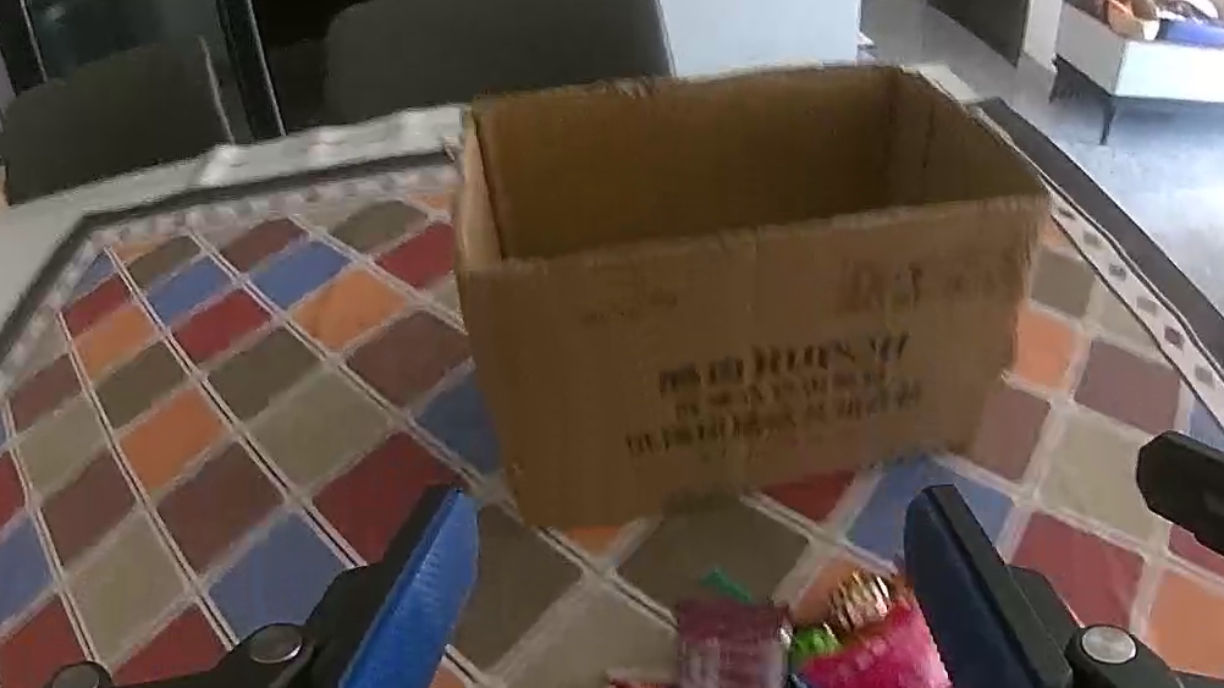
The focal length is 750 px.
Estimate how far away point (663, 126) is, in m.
0.37
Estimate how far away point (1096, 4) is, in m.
2.05
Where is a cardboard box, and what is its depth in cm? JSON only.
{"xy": [756, 279], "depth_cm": 26.1}
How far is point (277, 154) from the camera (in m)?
0.67
